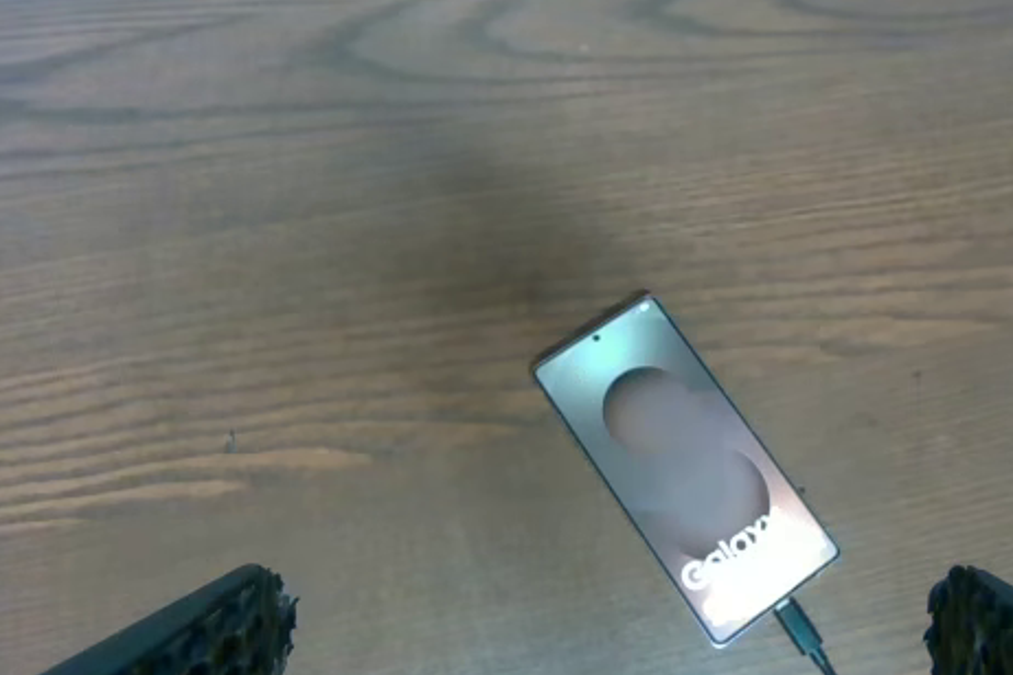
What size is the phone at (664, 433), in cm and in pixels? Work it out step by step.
True size ≈ 16.6 cm
Endpoints: (587, 322), (779, 600)
Size in pixels = √((779 - 587)² + (600 - 322)²) = 338 px
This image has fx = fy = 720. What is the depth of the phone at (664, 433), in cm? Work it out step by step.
Distance = focal length × true size / size in pixels = 720 × 16.6 / 338 = 35.4 cm
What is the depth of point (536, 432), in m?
0.36
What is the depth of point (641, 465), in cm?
35.2
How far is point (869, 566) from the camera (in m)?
0.35
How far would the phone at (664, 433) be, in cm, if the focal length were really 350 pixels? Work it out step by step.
Distance = focal length × true size / size in pixels = 350 × 16.6 / 338 = 17.2 cm
